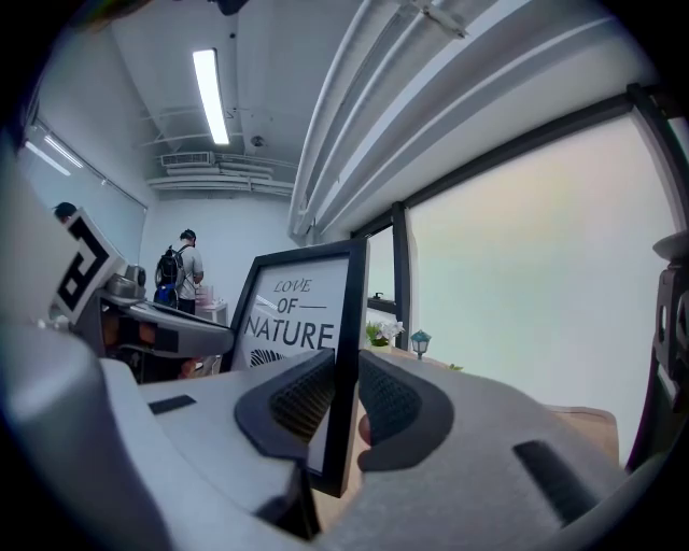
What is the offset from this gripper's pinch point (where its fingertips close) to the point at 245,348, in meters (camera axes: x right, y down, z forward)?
(-0.093, 0.023, 0.029)

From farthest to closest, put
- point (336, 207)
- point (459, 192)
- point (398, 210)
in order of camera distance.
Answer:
point (336, 207) → point (398, 210) → point (459, 192)

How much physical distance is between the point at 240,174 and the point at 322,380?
3104 mm

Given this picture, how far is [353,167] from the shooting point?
1.164 meters

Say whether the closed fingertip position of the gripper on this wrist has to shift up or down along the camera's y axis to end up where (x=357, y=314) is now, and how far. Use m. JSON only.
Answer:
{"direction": "up", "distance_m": 0.021}

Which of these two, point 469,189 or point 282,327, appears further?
point 469,189

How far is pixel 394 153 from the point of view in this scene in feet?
2.968

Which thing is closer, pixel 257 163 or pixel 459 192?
pixel 459 192

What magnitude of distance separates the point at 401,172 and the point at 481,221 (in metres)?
0.545

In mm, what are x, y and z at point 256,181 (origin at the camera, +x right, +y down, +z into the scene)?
(-1471, -1453, 2233)

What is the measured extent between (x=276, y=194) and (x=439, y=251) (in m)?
3.004

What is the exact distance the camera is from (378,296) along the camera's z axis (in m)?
1.667

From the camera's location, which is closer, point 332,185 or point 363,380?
point 363,380

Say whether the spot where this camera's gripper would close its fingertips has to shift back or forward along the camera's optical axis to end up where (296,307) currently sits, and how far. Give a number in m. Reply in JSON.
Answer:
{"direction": "forward", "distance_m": 0.030}

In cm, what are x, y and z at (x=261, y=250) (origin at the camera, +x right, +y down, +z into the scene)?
(-151.1, -36.4, 262.4)

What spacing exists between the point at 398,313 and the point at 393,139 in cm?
123.6

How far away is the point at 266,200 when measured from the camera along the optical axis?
8.951 ft

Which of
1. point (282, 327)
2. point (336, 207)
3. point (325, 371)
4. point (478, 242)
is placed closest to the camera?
point (325, 371)

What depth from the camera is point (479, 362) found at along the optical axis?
687mm

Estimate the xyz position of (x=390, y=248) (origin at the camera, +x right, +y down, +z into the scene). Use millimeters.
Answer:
(394, -214, 1472)

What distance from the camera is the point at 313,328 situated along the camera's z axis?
12.5cm

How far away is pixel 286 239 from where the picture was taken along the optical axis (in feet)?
9.256

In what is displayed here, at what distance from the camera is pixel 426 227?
1.092m

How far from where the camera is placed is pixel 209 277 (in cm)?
221.9

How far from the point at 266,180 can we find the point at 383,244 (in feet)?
7.237

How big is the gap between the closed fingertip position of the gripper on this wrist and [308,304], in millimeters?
46

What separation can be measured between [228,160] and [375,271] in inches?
114.77
